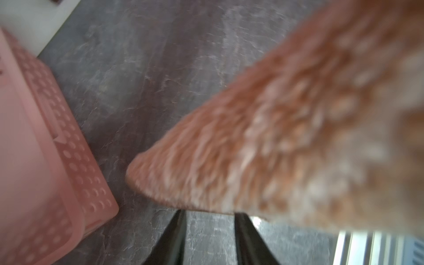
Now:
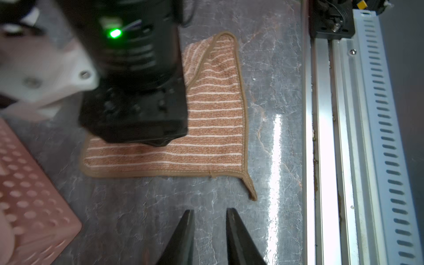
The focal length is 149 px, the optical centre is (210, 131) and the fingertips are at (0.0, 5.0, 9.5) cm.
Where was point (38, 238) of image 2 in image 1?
[94, 222]
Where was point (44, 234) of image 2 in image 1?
[95, 218]
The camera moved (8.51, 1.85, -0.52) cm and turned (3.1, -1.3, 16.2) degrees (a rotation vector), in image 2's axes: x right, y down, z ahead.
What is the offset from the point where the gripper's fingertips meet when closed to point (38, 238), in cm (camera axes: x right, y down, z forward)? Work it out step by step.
In image 1: (94, 222)
Lens distortion: small
Corrected for the turn = (94, 222) rotated by (-3.1, 1.3, -16.2) degrees = (126, 261)
Shift in x = 126 − 38 = 88 px
Pixels from centre = 126 − 210 = -84 px
Depth = (focal length × move right − pixels from centre × move ahead) ÷ shift = (149 × 8.51 − (-84) × (-0.52)) ÷ 88 = (1267.99 − 43.68) ÷ 88 = 1224.31 ÷ 88 = 13.9 cm
Right of the camera ≈ -16.2 cm
Down from the camera ≈ 9.4 cm
Offset = (right, down, depth) − fingertips = (-16.2, 9.4, 13.9) − (0.0, 5.0, 9.5) = (-16.2, 4.4, 4.4) cm
If I closed now, would that point be between the fingertips? no
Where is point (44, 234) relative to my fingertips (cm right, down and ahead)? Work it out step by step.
In image 1: (95, 218)
Lens distortion: small
Corrected for the turn = (95, 218) rotated by (-3.1, 1.3, -16.2) degrees = (126, 257)
Shift in x = 126 − 44 = 82 px
Pixels from centre = 126 − 210 = -84 px
Depth = (focal length × move right − pixels from centre × move ahead) ÷ shift = (149 × 8.51 − (-84) × (-0.52)) ÷ 82 = (1267.99 − 43.68) ÷ 82 = 1224.31 ÷ 82 = 14.9 cm
Right of the camera ≈ -16.8 cm
Down from the camera ≈ 9.7 cm
Offset = (right, down, depth) − fingertips = (-16.8, 9.7, 14.9) − (0.0, 5.0, 9.5) = (-16.8, 4.7, 5.4) cm
If I closed now, would that point be between the fingertips? no
